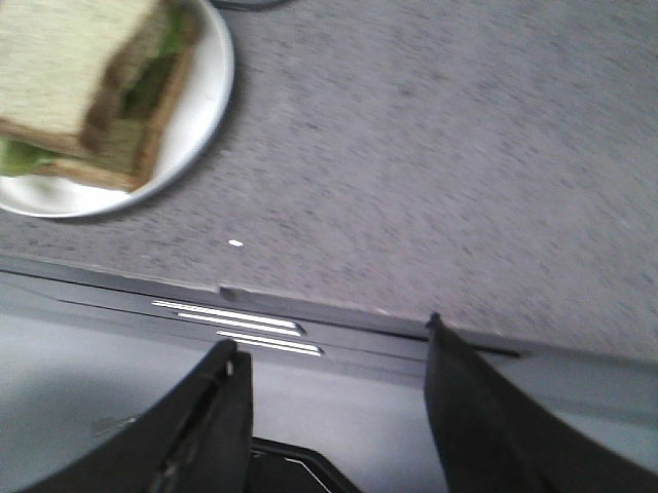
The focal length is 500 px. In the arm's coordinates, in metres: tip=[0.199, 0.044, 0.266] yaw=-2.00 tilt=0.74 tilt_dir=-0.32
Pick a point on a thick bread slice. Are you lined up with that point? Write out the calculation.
Thick bread slice: at (72, 51)
Going straight down, the gripper lands at: (389, 428)
Gap right in the picture ~ -0.144 m
Gap up in the picture ~ 0.177 m
Picture right, in the arm's axes = (cos(yaw), sin(yaw)) = (cos(-2.00), sin(-2.00)) = (-0.416, -0.909)
Picture up, in the arm's axes = (-sin(yaw), cos(yaw)) = (0.909, -0.416)
Move = gap right * picture right + gap up * picture up = -0.144 * (-0.416, -0.909) + 0.177 * (0.909, -0.416) = (0.221, 0.057) m
Goal = tip + move = (0.199, 0.044) + (0.221, 0.057) = (0.420, 0.101) m
Distance to move = sqrt(0.221**2 + 0.057**2) = 0.228 m
Lined up (within 0.02 m)? 0.228 >= 0.02, so no
